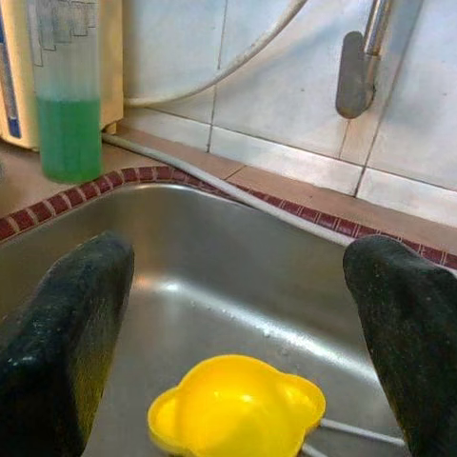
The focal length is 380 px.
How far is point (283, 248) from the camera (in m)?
0.391
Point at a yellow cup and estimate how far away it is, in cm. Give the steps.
Pixel: (234, 415)
Edges: (150, 405), (326, 405)
Apparent size = 326 − 150 = 176 px
Actual size ≈ 14.4 cm
Distance = focal length × actual size ÷ apparent size = 380 × 14.4 ÷ 176 = 31.1 cm
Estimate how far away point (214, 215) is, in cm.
41.8
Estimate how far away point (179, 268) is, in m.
0.462
